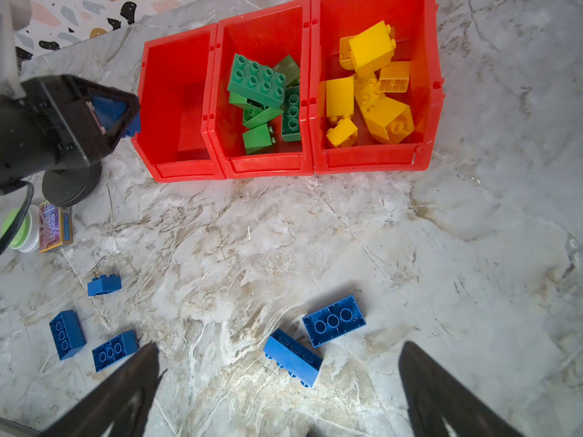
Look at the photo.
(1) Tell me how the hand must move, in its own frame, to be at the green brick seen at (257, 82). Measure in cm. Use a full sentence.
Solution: Expressed in the hand's own frame, the displacement to the green brick seen at (257, 82) is 2.2 centimetres to the left, 8.9 centimetres up and 24.5 centimetres forward.
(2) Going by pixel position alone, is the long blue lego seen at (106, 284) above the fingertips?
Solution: Yes.
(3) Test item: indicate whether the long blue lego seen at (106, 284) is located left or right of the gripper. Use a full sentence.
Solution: The long blue lego seen at (106, 284) lies to the gripper's left.
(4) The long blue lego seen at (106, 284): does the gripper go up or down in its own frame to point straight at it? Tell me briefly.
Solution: Shift down.
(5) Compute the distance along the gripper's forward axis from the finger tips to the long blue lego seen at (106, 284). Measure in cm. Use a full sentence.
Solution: Along the gripper's pointing direction, the long blue lego seen at (106, 284) lies ahead of the fingertips by 23.4 centimetres.
